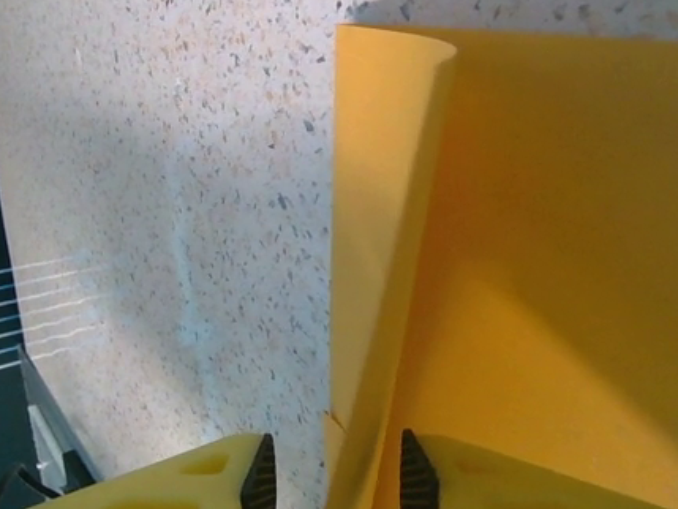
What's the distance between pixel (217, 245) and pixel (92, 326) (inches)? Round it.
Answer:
That's roughly 8 in.
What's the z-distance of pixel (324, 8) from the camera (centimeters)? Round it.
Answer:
14 cm.
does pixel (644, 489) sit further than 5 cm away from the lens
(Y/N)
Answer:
Y.
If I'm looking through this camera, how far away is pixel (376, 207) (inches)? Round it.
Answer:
It's roughly 6 in from the lens.
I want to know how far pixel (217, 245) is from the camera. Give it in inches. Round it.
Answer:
I'd say 9 in.
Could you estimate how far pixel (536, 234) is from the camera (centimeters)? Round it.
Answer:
The depth is 11 cm.
